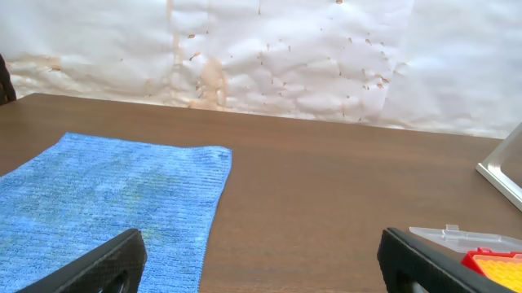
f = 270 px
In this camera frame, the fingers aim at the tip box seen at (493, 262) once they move down.
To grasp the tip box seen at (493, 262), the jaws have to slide right.
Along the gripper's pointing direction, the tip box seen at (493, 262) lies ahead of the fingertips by 10.7 cm.
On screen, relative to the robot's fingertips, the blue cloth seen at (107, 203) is higher.
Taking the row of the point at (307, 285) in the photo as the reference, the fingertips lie above it.
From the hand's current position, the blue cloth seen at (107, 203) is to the left.
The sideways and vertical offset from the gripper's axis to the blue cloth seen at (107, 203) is 20.1 cm to the left and 13.8 cm down.
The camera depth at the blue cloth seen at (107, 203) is 33.4 cm.
